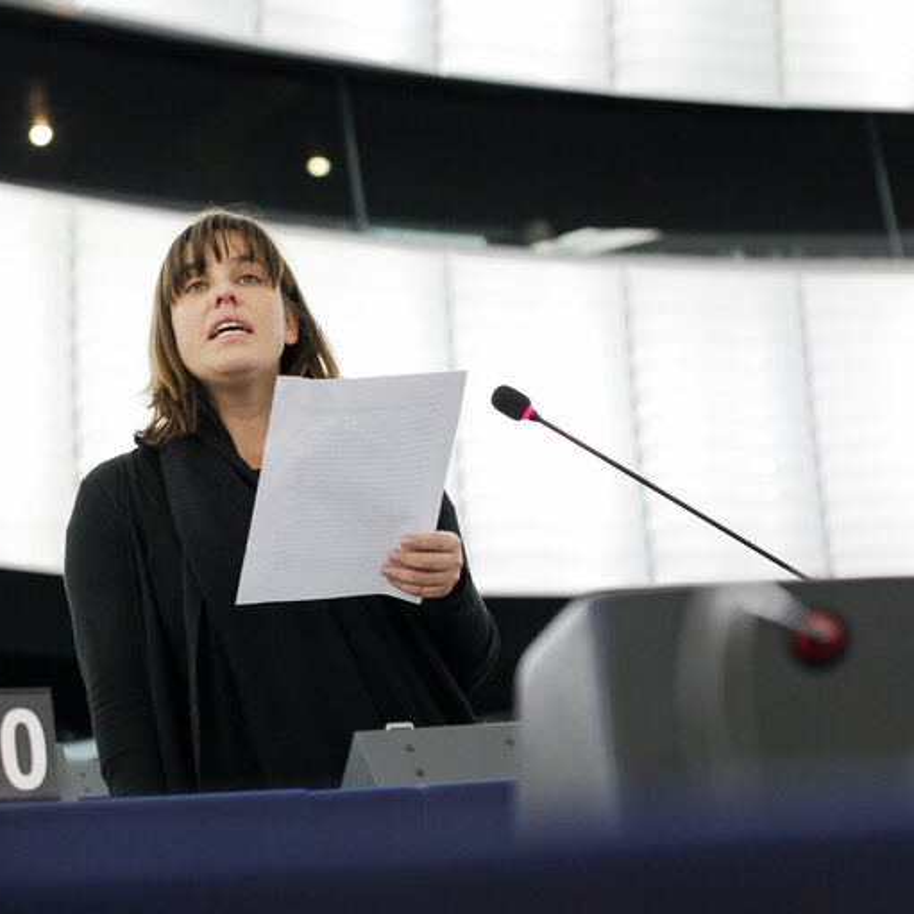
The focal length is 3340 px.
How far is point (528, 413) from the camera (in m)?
3.912
